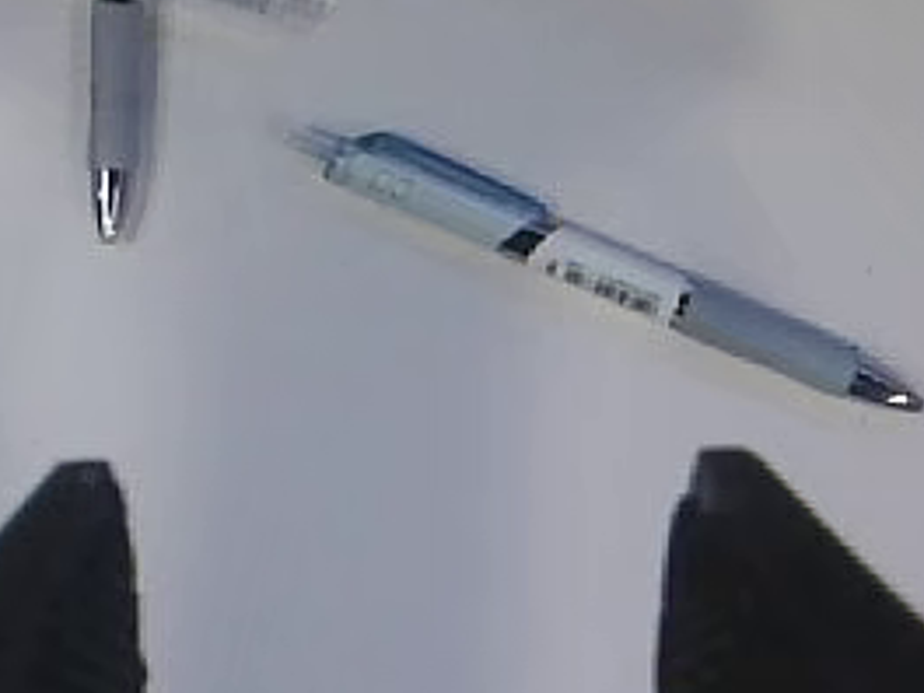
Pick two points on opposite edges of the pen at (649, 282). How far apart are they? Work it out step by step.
Physical span ≈ 14.7 cm
Edge pixels: (302, 131), (921, 401)
Span in the image = sqrt((921 - 302)^2 + (401 - 131)^2) = 675 px
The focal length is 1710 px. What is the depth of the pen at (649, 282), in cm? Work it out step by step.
Depth = focal length * physical span / span in the image = 1710 * 14.7 / 675 = 37.2 cm
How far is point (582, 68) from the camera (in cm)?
39.2
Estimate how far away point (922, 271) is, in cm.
37.9
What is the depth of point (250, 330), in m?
0.382
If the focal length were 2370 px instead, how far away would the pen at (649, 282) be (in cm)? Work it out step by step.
Depth = focal length * physical span / span in the image = 2370 * 14.7 / 675 = 51.6 cm
